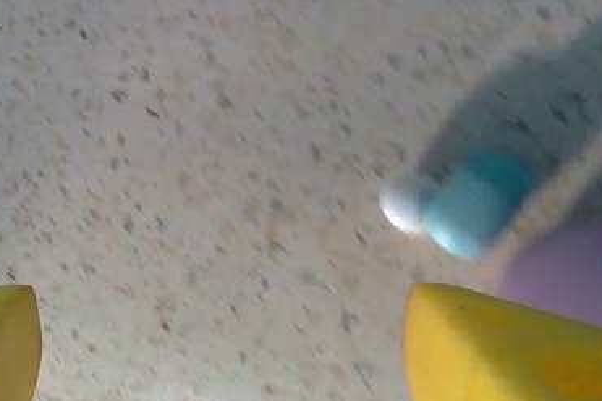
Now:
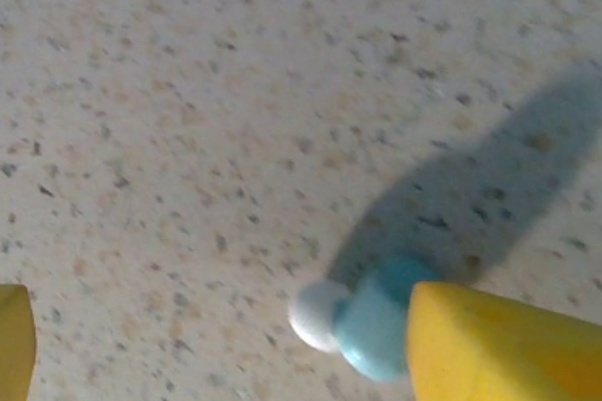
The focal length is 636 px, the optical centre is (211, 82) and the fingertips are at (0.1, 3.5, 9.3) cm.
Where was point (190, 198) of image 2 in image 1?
[287, 113]
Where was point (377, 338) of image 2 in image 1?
[464, 220]
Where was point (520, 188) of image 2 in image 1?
[596, 91]
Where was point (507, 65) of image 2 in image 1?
out of view
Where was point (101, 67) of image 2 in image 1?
[207, 0]
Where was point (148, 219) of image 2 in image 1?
[247, 133]
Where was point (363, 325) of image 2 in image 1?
[451, 208]
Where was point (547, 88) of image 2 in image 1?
out of view
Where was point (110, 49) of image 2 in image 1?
out of view
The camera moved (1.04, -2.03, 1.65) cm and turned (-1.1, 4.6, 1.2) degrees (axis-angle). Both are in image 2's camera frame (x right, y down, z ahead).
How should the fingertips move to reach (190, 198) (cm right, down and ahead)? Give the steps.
In image 1: (287, 113)
Lens distortion: small
Without the rotation = (287, 113) rotated by (1.1, -4.6, -1.2) degrees = (236, 100)
Shift in y = 100 − 198 = -98 px
Pixels from centre = 100 − 82 = 18 px
Depth = (focal length × move down − pixels from centre × move ahead) / shift = (636 × (-2.03) − 18 × 1.65) / (-98) = (-1291.08 − 29.7) / (-98) = -1320.78 / (-98) = 13.5 cm
Right of the camera = (x − centre x) × depth / focal length = (190 − 211) × 13.5 / 636 = -0.4 cm
Down from the camera = (y − centre y) × depth / focal length = (198 − 82) × 13.5 / 636 = 2.5 cm
From the fingertips = (right, down, depth) − fingertips = (-0.4, 2.5, 13.5) − (0.1, 3.5, 9.3) = (-0.5, -1.0, 4.2) cm
If I closed now, would that point be between the fingertips? no
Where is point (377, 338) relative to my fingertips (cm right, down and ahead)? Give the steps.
In image 1: (464, 220)
Lens distortion: small
Without the rotation = (464, 220) rotated by (1.1, -4.6, -1.2) degrees = (408, 199)
Shift in y = 199 − 338 = -139 px
Pixels from centre = 199 − 82 = 117 px
Depth = (focal length × move down − pixels from centre × move ahead) / shift = (636 × (-2.03) − 117 × 1.65) / (-139) = (-1291.08 − 193.05) / (-139) = -1484.13 / (-139) = 10.7 cm
Right of the camera = (x − centre x) × depth / focal length = (377 − 211) × 10.7 / 636 = 2.8 cm
Down from the camera = (y − centre y) × depth / focal length = (338 − 82) × 10.7 / 636 = 4.3 cm
From the fingertips = (right, down, depth) − fingertips = (2.8, 4.3, 10.7) − (0.1, 3.5, 9.3) = (2.7, 0.8, 1.4) cm
If I closed now, would that point be between the fingertips? maybe
